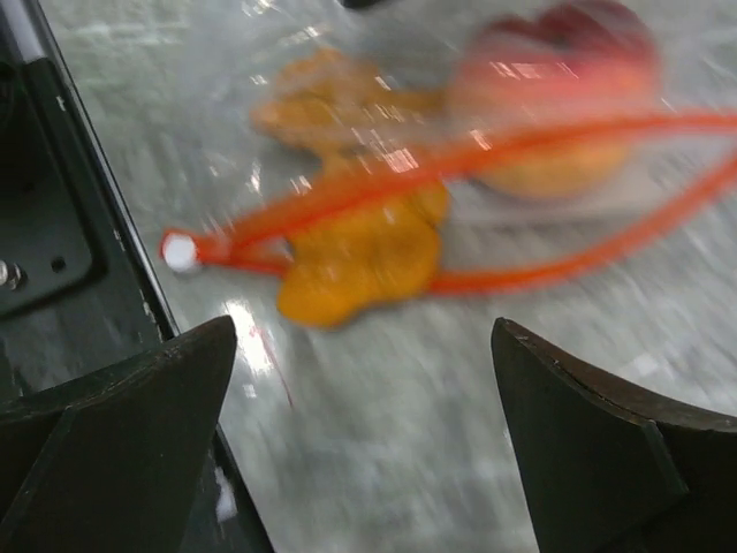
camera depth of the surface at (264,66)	22.8 cm
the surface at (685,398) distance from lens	20.6 cm
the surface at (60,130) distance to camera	21.7 cm
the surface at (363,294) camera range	18.7 cm
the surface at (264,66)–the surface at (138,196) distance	9.0 cm
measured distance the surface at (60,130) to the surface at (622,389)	25.7 cm
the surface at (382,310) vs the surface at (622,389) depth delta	12.1 cm
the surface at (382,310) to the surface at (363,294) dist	2.5 cm
